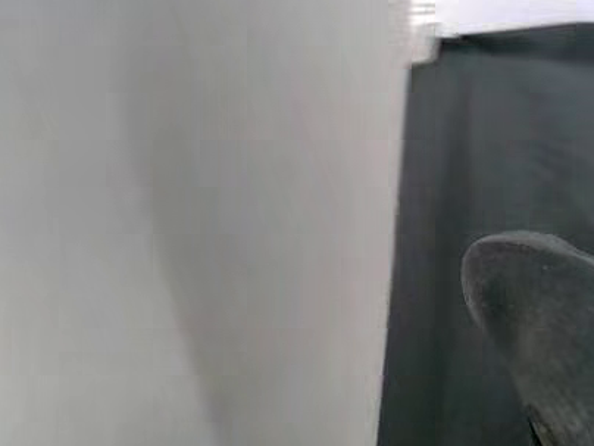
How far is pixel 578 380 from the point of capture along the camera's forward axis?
0.071 m

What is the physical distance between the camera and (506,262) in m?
0.088

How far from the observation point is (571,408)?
0.231 ft

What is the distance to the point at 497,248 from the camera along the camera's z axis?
0.314 feet

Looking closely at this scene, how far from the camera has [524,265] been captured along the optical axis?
3.42 inches

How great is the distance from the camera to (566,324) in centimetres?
7.6

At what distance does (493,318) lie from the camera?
8.4cm

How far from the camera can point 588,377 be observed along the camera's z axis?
0.071m
